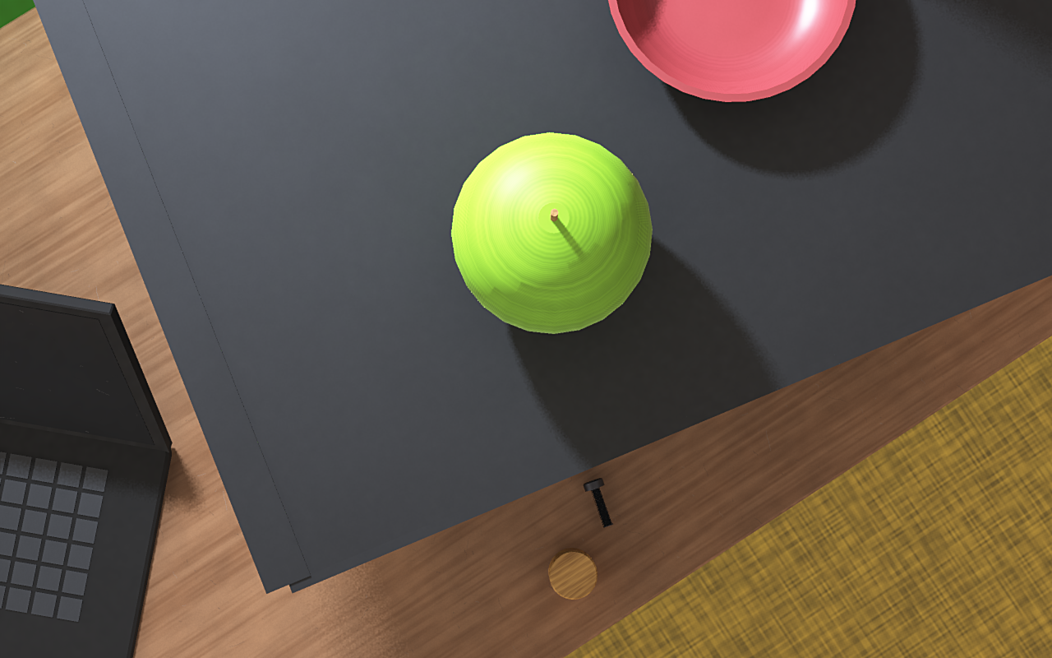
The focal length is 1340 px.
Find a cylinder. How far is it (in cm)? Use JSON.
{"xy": [572, 573], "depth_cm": 96.5}
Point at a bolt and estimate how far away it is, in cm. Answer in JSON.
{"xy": [599, 500], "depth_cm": 98.6}
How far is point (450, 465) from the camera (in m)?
0.505
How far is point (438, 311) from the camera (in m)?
0.510
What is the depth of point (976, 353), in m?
1.007
